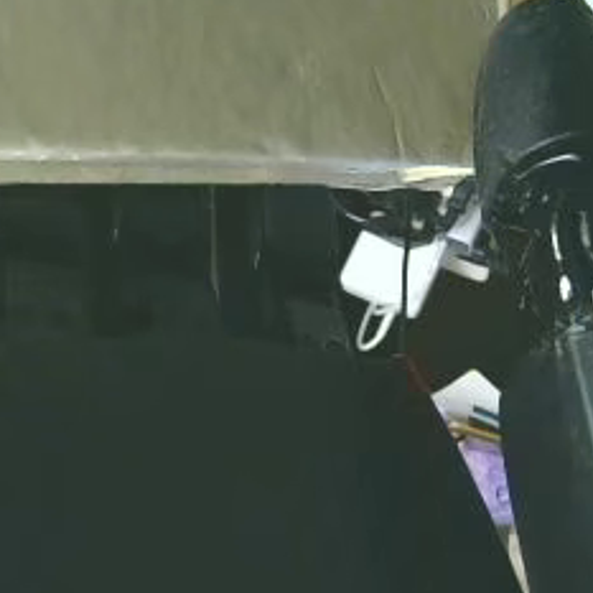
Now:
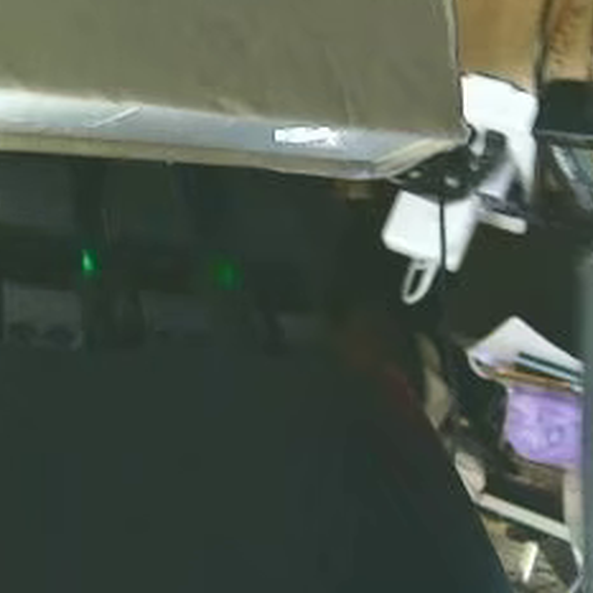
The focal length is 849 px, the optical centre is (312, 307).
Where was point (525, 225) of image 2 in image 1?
[488, 272]
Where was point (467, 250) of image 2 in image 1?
[427, 297]
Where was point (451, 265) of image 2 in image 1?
[411, 312]
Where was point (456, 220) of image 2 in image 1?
[421, 264]
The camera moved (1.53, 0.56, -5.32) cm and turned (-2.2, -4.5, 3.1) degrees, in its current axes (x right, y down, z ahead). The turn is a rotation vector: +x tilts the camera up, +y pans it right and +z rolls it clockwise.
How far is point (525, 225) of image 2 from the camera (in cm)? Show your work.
In image 1: (488, 272)
Lens distortion: small
Corrected for the turn = (488, 272) rotated by (2.2, 4.5, -3.1) degrees = (556, 227)
Parallax in x = 556 - 525 = 31 px
Pixels from centre = 556 - 312 = 244 px
Depth = (focal length * move right - pixels from centre * move ahead) / parallax = (849 * 1.53 - 244 * (-5.32)) / 31 = (1298.97 - (-1298.08)) / 31 = 2597.05 / 31 = 83.8 cm
